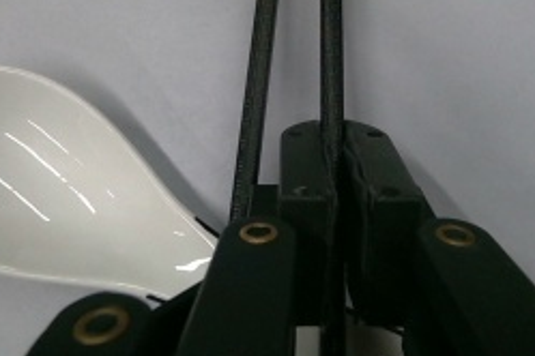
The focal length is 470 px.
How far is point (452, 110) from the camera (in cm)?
11.6
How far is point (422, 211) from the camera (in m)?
0.073
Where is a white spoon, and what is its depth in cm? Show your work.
Position in the image: (16, 183)
Opposite edges: (23, 276), (69, 93)
Span in the image = √((69 - 23)² + (276 - 93)²) = 189 px
Actual span ≈ 4.1 cm
Distance = focal length × actual span / span in the image = 470 × 4.1 / 189 = 10.2 cm
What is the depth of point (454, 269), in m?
0.063
